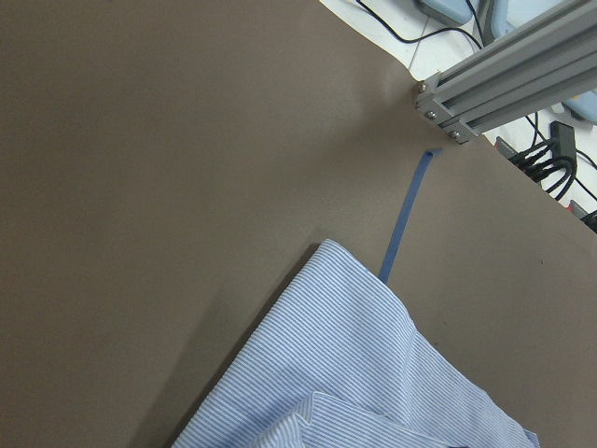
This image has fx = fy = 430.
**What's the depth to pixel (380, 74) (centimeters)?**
39.0 cm

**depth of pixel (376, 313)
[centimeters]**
32.2 cm

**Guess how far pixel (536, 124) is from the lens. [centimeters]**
63.8 cm

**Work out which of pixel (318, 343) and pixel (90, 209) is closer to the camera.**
pixel (90, 209)

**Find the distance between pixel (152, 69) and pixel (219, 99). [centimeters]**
4.9 cm

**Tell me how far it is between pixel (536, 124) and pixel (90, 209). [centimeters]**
62.2 cm

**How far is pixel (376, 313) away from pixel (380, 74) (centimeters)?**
21.3 cm

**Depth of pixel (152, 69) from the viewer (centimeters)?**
29.6 cm

